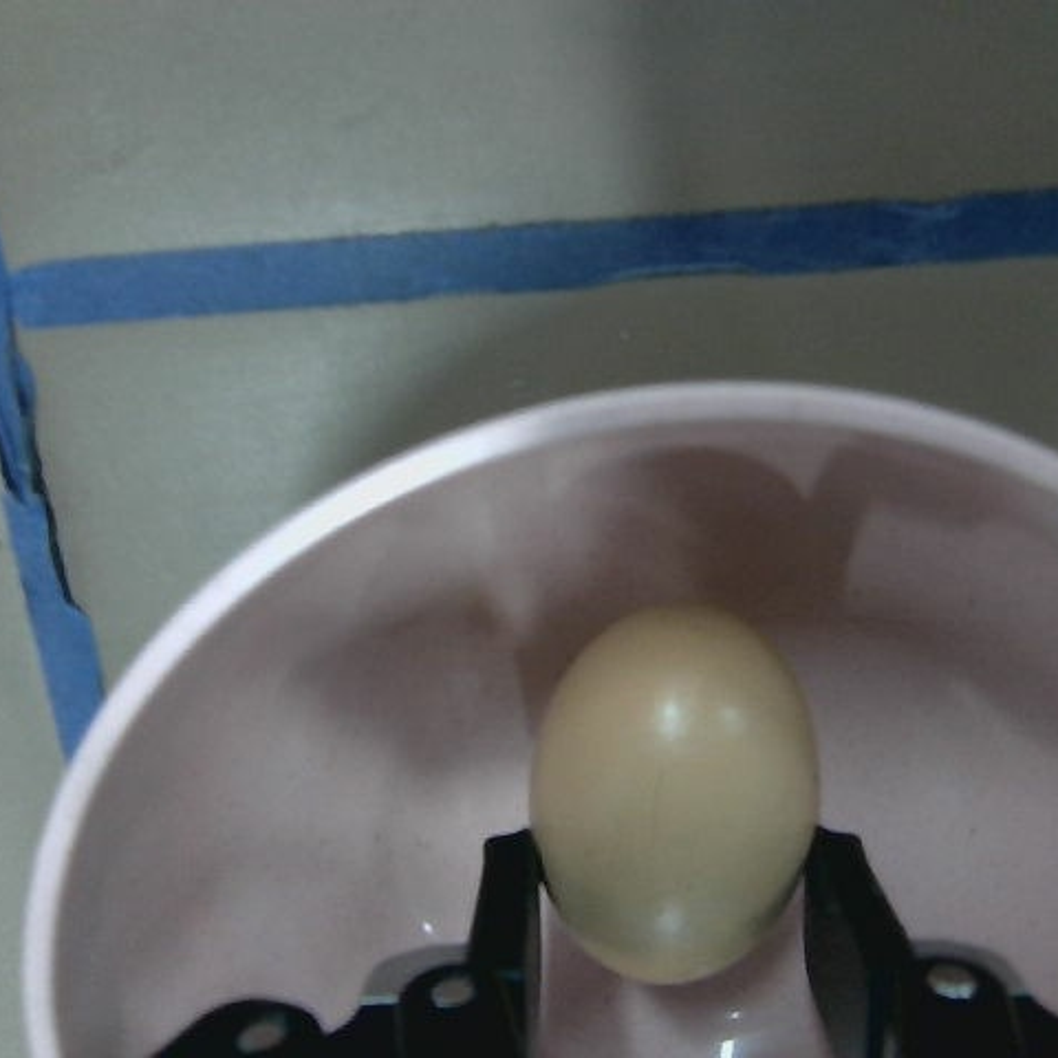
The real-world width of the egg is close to 0.040 metres.
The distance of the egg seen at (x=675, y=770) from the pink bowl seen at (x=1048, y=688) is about 0.056 metres.
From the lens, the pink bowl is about 0.146 metres away.
